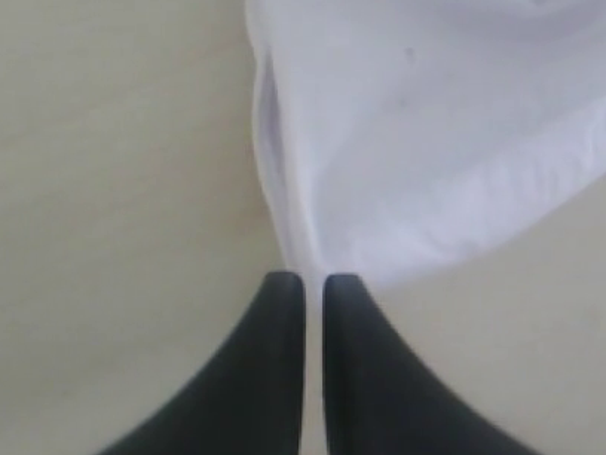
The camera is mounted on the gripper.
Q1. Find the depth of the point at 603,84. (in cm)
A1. About 20 centimetres.

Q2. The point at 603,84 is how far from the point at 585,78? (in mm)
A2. roughly 6 millimetres

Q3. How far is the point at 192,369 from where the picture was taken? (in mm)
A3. Depth: 190 millimetres.

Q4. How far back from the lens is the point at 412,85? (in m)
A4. Somewhere near 0.19 metres.

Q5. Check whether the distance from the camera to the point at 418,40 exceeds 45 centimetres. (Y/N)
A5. N

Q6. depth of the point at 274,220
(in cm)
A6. The camera is 20 centimetres from the point at 274,220.

